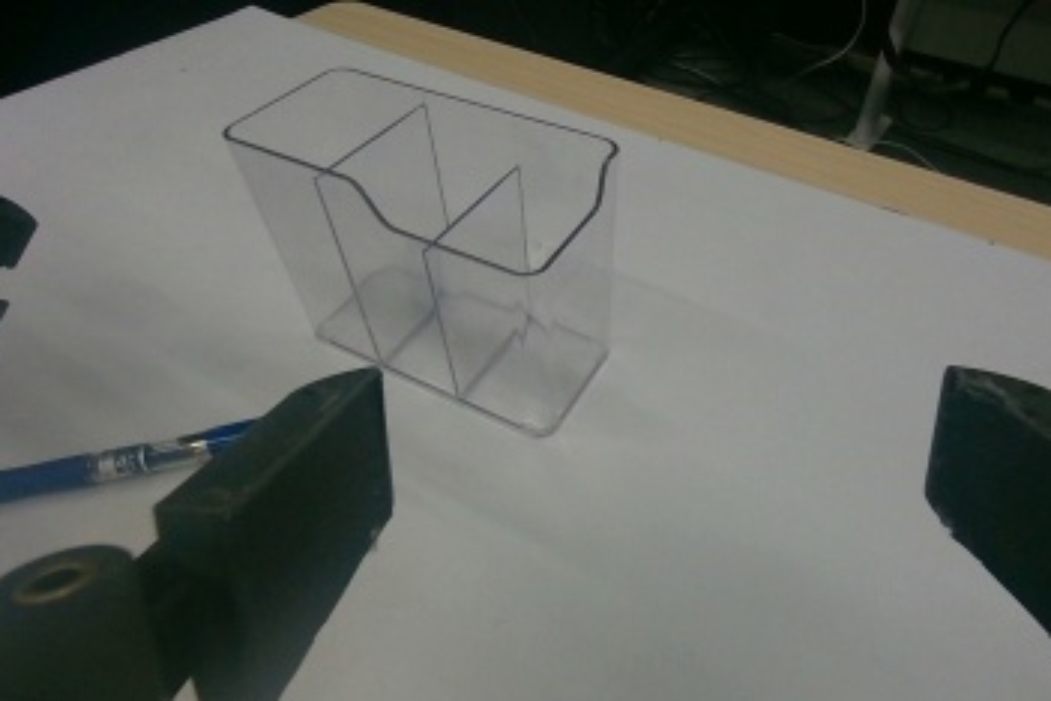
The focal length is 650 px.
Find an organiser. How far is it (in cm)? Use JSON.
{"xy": [438, 199], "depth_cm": 27.2}
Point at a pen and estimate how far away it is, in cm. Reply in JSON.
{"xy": [67, 474], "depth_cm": 23.8}
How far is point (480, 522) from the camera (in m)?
0.236
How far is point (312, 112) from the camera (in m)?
0.250
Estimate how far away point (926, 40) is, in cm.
137.2
